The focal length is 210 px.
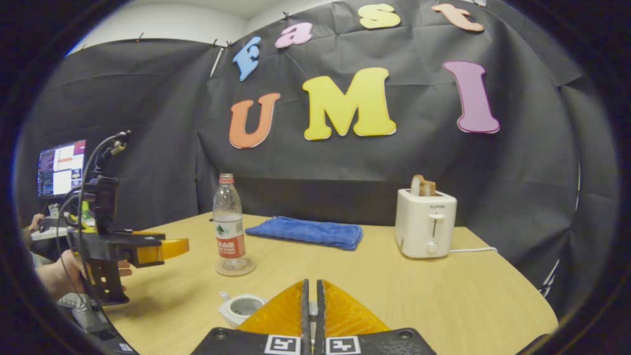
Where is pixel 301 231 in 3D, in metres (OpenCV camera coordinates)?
(-0.042, 0.184, 0.581)

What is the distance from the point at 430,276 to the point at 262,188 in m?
0.75

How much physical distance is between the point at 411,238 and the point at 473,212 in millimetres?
334

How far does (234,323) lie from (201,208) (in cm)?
108.6

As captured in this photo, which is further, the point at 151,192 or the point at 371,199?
the point at 151,192

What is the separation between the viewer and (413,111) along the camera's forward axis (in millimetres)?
580

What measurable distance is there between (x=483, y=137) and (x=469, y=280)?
1.555ft

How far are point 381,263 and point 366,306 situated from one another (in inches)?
6.66

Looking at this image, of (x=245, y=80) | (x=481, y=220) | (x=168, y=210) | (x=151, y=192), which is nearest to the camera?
(x=481, y=220)

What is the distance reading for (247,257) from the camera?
1.463ft

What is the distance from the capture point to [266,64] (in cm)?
92.4

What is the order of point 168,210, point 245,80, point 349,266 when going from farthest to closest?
point 245,80
point 168,210
point 349,266

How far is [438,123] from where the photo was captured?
0.53 m

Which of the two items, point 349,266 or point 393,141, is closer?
point 349,266

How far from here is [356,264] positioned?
413 millimetres

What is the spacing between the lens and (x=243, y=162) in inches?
36.42

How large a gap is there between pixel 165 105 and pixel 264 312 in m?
1.33

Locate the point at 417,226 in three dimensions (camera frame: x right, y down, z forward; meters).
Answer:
(0.232, 0.121, 0.403)

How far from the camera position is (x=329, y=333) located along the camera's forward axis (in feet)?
0.22

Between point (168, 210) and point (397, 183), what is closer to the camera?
point (397, 183)

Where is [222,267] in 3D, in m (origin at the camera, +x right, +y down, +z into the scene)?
(-0.211, 0.226, 0.376)

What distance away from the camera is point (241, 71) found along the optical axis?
3.364 feet

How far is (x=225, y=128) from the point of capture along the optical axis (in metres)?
1.01
